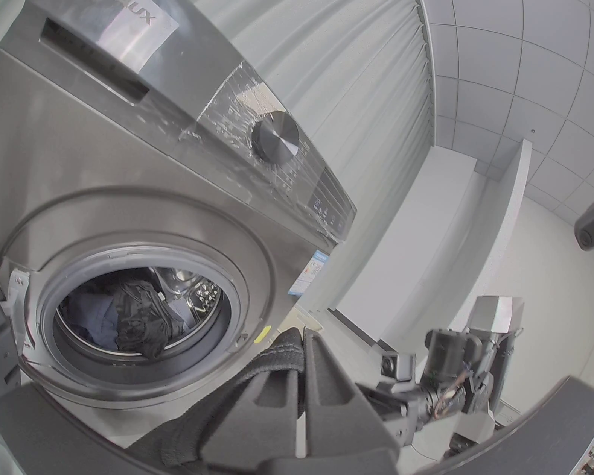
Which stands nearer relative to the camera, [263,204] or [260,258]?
[263,204]

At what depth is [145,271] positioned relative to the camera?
43.7cm

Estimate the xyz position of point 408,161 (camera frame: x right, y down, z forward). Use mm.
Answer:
(1270, -861, 1950)

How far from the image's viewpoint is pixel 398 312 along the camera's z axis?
2.222 meters

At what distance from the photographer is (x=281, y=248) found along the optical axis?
314 mm

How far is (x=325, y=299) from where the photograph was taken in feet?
6.983

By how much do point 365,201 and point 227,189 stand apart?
1556mm

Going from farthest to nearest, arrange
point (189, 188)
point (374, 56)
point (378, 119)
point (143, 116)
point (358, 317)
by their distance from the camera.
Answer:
point (358, 317)
point (378, 119)
point (374, 56)
point (189, 188)
point (143, 116)

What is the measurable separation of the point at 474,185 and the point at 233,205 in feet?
10.965

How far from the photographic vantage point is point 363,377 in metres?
1.412

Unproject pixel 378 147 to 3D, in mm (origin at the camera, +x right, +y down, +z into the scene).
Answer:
(638, -693, 1365)

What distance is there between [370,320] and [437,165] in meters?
2.367

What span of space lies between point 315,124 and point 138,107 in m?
0.907

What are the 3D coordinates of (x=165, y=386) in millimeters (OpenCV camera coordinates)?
(-254, 292, 280)

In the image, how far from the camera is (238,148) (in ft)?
0.589

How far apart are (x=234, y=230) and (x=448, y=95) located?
2.847 metres

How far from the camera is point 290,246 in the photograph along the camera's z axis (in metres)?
0.327

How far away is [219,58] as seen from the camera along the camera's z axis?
0.418 feet

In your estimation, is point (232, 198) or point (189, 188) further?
point (232, 198)

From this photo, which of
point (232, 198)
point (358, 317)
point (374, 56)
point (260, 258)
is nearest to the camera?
point (232, 198)

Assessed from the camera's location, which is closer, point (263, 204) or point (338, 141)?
point (263, 204)

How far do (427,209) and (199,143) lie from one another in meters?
2.810

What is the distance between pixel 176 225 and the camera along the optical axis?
0.193 metres
